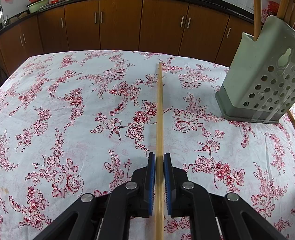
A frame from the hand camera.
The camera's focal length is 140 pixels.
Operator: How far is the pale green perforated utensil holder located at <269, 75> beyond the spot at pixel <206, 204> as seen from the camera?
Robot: About 4.9 cm further away.
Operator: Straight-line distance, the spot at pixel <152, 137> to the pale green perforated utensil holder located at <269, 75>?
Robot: 14.7 cm or so.
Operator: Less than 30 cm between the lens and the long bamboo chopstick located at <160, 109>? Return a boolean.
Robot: true
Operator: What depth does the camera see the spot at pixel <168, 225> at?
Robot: 9.1 cm, roughly.
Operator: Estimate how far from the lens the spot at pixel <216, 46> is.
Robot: Approximately 111.6 cm.
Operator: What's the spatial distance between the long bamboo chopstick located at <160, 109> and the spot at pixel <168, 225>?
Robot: The distance is about 12.1 cm.
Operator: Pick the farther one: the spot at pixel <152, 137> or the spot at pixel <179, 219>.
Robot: The spot at pixel <152, 137>, by depth.
